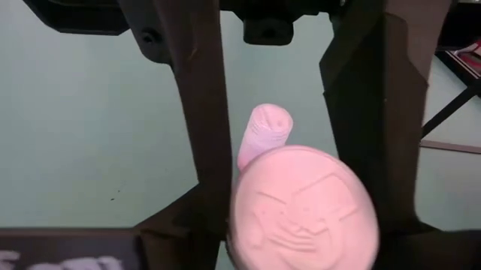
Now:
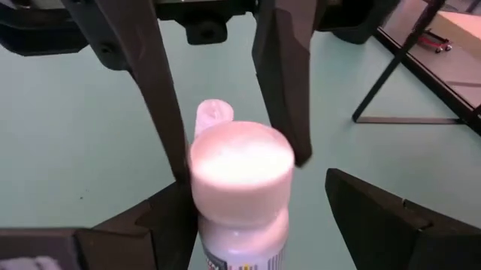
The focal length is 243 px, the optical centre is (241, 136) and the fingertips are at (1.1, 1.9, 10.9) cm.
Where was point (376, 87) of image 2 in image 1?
[448, 112]
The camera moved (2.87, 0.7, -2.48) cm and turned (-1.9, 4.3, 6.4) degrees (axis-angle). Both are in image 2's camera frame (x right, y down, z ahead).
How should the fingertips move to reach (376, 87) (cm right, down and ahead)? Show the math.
Same point in image 1: (448, 112)
Lens distortion: small
Without the rotation = (448, 112) rotated by (1.9, -4.3, -6.4) degrees = (415, 85)
Disparity in x = 415 - 376 = 39 px
Pixels from centre = 415 - 241 = 174 px
Depth = (focal length * move right - pixels from centre * move ahead) / disparity = (243 * 2.87 - 174 * (-2.48)) / 39 = (697.41 - (-431.52)) / 39 = 1128.93 / 39 = 28.9 cm
Right of the camera ≈ 16.2 cm
Down from the camera ≈ -5.9 cm
From the fingertips = (right, down, depth) - fingertips = (16.2, -5.9, 28.9) - (1.1, 1.9, 10.9) = (15.1, -7.8, 18.0) cm
Between the fingers? no
